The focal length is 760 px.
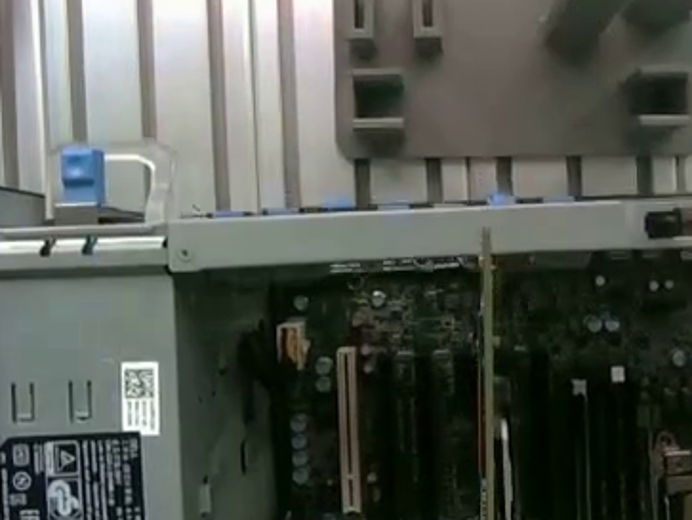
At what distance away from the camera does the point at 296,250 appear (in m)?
0.259

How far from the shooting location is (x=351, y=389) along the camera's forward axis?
39.7 centimetres

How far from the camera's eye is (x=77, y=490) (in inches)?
10.72

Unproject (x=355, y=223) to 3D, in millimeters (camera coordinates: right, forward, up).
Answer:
(4, 257, 12)

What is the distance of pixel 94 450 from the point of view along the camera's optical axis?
272 millimetres

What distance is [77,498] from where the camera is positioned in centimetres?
27.2

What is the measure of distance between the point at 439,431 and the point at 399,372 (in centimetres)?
3.8

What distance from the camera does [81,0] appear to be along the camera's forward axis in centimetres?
44.4

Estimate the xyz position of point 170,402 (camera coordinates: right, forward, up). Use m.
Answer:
(-0.060, 0.270, -0.050)

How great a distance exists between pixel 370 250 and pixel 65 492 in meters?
0.135

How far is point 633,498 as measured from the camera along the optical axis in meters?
0.388

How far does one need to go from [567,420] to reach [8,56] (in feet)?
1.210

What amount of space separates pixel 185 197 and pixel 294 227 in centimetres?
19.1

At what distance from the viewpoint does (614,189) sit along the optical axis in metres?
0.411

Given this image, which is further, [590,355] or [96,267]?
[590,355]

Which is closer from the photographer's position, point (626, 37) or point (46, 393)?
point (46, 393)

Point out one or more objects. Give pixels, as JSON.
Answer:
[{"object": "ram", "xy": [488, 372]}]

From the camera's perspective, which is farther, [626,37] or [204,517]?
[626,37]
